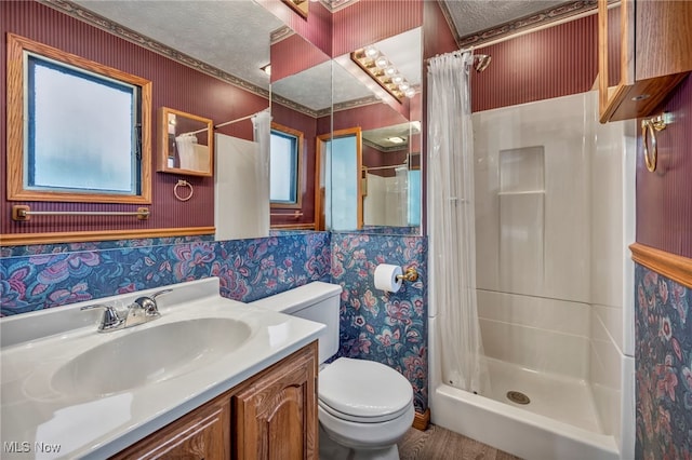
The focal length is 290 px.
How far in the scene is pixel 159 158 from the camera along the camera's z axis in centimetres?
105

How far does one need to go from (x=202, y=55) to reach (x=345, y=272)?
1.32m

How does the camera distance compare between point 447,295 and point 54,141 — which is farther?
point 447,295

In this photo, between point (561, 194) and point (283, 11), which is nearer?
point (283, 11)

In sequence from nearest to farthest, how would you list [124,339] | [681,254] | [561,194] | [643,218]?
[681,254] → [124,339] → [643,218] → [561,194]

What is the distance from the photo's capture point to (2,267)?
2.52ft

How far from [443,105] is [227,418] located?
1679 mm

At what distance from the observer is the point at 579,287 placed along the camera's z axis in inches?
73.8

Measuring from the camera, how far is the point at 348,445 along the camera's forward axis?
3.91 ft

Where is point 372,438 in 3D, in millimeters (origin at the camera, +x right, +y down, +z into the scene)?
(104, 820, 1153)

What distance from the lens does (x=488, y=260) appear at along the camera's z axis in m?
2.13

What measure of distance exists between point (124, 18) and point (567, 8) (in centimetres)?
247

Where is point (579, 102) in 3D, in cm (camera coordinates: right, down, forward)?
(145, -80, 183)

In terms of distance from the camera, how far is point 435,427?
1.67 meters

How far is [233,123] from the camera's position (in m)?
1.31

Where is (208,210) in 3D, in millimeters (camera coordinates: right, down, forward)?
(-571, -83, 1220)

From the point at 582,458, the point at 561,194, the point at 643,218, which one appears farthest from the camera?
the point at 561,194

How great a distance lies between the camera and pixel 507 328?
82.0 inches

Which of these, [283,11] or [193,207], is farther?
[283,11]

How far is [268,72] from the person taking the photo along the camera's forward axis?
146 centimetres

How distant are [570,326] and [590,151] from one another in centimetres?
111

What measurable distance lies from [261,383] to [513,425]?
1.40 m

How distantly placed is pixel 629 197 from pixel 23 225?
1.98m
